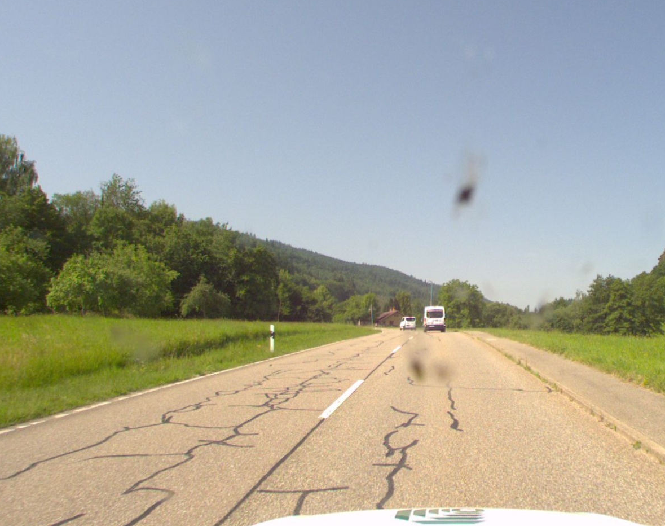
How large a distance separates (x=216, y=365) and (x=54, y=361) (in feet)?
12.4

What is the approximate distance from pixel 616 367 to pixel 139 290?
3764 centimetres

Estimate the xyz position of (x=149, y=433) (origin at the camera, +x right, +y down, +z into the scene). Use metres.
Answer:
(-2.14, 2.08, 7.11)

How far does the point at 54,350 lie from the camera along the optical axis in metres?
12.4

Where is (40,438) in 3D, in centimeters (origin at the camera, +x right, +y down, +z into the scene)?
(-336, 209, 714)

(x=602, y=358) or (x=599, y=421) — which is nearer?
(x=599, y=421)

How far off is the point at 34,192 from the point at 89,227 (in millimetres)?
7463

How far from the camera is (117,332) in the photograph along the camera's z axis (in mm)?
16806

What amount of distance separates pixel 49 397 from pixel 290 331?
19.9 metres

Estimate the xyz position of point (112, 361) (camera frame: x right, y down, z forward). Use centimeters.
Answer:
(-492, 231, 1382)

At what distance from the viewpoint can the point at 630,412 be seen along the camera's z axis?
21.3 feet

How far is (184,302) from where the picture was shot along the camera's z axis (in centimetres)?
7650

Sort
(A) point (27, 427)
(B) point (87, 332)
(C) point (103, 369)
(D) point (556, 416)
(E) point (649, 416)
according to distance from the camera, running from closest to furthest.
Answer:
(E) point (649, 416) < (D) point (556, 416) < (A) point (27, 427) < (C) point (103, 369) < (B) point (87, 332)

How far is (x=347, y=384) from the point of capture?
10966 millimetres

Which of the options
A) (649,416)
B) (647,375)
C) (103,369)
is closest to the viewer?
(649,416)

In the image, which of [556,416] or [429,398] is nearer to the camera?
[556,416]

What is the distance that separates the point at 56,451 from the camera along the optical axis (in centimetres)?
641

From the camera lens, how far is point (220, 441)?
655 cm

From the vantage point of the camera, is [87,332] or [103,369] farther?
[87,332]

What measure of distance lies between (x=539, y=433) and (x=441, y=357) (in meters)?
10.6

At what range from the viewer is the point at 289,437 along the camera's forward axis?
6520mm

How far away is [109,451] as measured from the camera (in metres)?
6.31

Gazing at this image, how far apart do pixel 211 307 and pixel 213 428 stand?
7208 cm
